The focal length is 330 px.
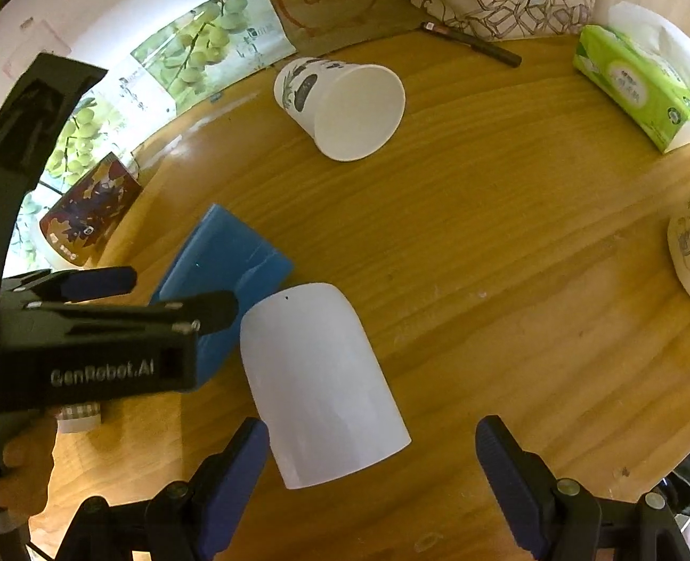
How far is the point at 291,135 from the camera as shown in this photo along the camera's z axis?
0.835ft

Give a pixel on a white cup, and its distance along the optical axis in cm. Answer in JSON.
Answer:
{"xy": [315, 384], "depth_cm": 13.3}

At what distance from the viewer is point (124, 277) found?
0.596 ft

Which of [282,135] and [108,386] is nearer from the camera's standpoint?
[108,386]

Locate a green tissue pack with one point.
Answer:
(640, 85)

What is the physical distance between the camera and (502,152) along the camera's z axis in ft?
0.682

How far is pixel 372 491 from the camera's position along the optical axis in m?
0.159

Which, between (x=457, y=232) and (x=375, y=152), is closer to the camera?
(x=457, y=232)

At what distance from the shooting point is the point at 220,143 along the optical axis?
0.275 m

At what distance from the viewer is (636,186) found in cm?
17.6

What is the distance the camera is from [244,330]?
0.520ft

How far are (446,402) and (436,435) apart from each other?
1.9cm

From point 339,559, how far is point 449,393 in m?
0.127

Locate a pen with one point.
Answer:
(474, 45)

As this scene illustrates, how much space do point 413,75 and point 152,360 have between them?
0.953ft

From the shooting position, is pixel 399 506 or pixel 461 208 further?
pixel 461 208

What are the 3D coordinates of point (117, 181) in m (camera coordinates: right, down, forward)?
(-0.216, -0.103, 0.249)

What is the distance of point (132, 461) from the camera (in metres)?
0.201

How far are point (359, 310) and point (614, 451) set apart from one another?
0.613 ft

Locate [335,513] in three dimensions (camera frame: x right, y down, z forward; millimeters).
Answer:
(-8, 136, 159)
